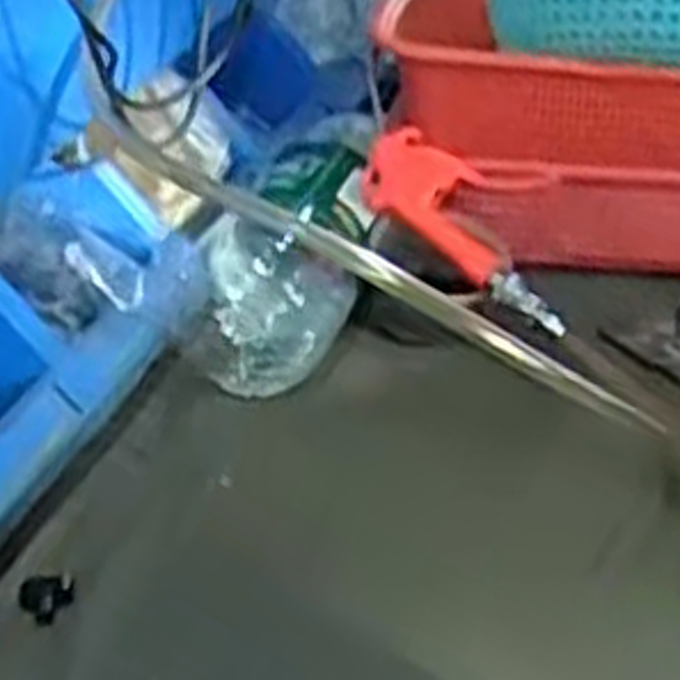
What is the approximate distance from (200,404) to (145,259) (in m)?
0.098

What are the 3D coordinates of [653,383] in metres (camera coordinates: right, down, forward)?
(0.190, 0.026, 0.897)

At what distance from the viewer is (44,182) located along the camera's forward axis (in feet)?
3.110

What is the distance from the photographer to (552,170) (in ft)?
3.247

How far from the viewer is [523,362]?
26.69 inches

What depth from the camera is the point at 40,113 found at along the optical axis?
881 mm

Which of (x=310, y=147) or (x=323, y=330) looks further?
(x=310, y=147)

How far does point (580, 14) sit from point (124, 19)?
28.8 cm

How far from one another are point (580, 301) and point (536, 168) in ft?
0.302

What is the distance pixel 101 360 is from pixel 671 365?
1.143 ft

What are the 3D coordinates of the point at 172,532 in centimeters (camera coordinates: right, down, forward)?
(-8.9, 10.3, 80.4)

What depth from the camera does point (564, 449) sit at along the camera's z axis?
859mm

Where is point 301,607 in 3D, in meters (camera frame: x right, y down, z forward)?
(-0.019, 0.133, 0.739)

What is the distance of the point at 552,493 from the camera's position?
83.6cm

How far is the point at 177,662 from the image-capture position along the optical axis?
71.0cm

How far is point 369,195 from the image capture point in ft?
3.228

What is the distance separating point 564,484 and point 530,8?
326mm

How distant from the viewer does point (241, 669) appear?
0.705 metres
